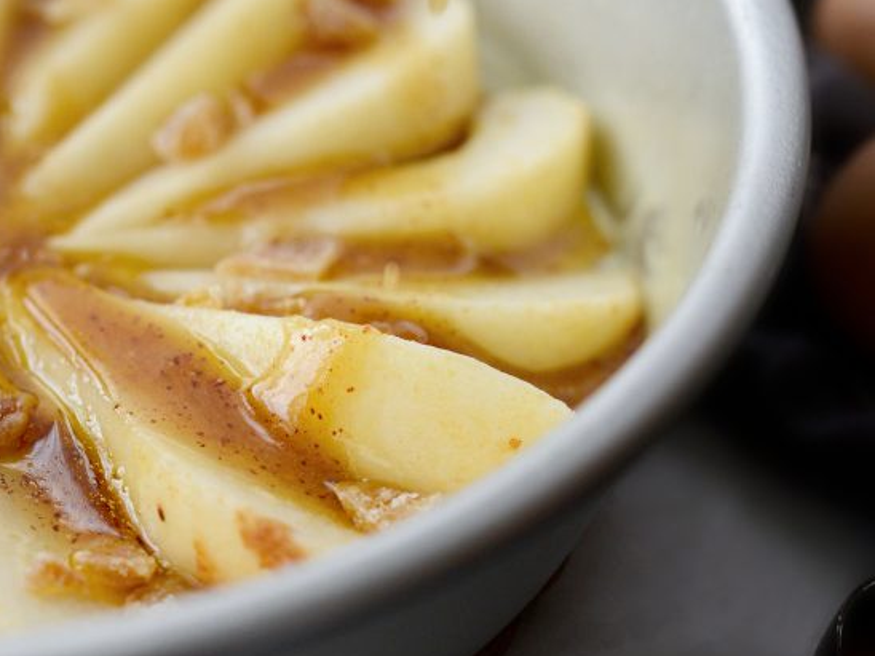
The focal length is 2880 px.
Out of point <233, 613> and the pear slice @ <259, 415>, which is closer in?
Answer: Point <233, 613>
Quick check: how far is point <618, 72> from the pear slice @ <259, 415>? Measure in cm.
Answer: 8.9 cm
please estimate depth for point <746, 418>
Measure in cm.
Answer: 39.1 cm
